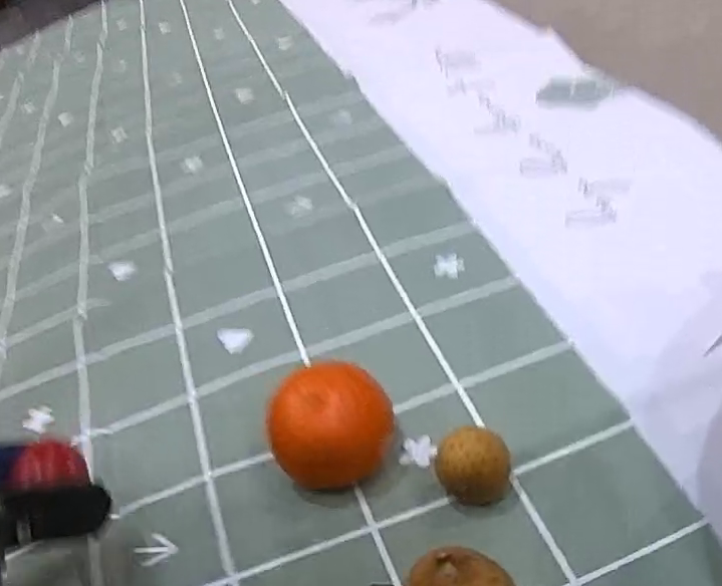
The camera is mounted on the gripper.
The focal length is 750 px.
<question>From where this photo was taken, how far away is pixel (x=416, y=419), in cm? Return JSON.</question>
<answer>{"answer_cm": 26.8}</answer>
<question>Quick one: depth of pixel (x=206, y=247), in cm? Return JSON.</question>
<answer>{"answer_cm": 38.6}</answer>
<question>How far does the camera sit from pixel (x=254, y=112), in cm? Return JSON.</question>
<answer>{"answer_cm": 51.3}</answer>
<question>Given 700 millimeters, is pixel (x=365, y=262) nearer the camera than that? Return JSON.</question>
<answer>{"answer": true}</answer>
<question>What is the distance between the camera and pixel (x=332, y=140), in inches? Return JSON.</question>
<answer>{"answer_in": 17.8}</answer>
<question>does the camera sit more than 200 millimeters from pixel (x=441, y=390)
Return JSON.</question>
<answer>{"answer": true}</answer>
